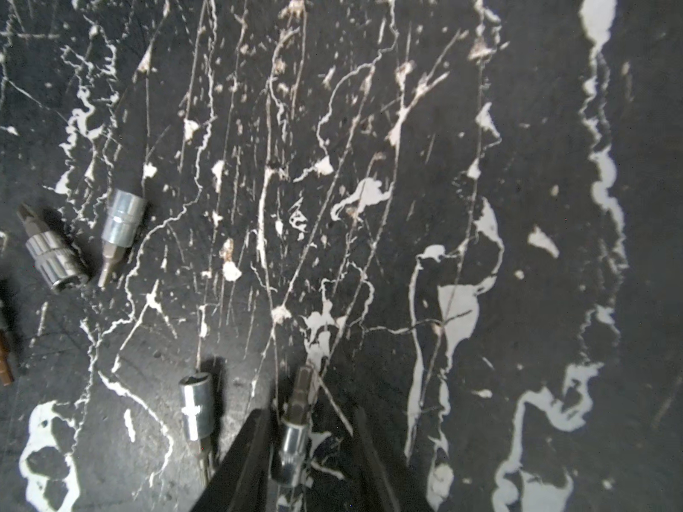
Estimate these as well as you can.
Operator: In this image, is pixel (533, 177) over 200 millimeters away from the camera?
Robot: No
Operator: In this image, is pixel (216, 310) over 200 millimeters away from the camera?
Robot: No
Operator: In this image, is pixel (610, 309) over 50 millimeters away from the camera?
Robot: Yes
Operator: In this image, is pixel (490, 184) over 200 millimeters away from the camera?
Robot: No
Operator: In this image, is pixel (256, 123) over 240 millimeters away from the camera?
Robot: No
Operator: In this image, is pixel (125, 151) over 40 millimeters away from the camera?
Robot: Yes
